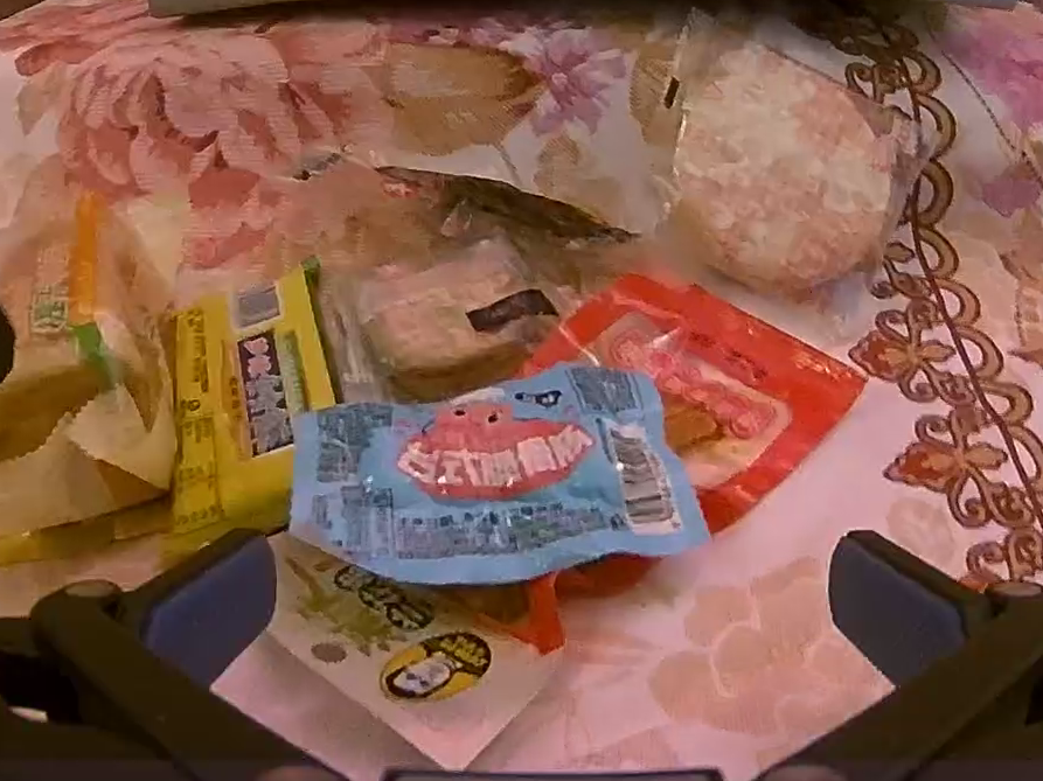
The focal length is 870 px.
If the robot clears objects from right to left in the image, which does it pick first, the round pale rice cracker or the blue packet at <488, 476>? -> The round pale rice cracker.
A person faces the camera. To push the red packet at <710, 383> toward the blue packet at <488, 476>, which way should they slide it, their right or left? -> Right.
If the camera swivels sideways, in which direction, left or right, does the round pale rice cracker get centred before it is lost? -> Right.
